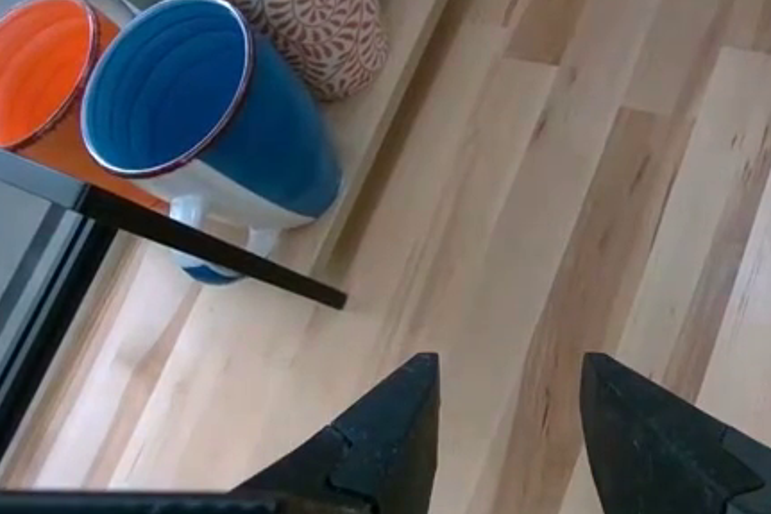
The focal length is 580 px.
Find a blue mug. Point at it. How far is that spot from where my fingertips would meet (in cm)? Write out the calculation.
Where the fingertips would meet: pixel (520, 381), depth ≈ 11.0 cm
Blue mug: pixel (256, 160), depth ≈ 24.8 cm
Forward = object depth - fingertip depth = 24.8 - 11.0 = 13.8 cm
Right of the fingertips ≈ -10.0 cm
Down from the fingertips ≈ -7.0 cm
Total distance = sqrt(forward^2 + right^2 + down^2) = sqrt(13.8^2 + (-10.0)^2 + (-7.0)^2) = 18.4 cm
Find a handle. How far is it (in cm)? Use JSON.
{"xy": [188, 205], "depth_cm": 24.9}
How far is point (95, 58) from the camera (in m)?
0.257
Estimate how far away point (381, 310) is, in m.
0.346
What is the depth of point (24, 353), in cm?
40.6
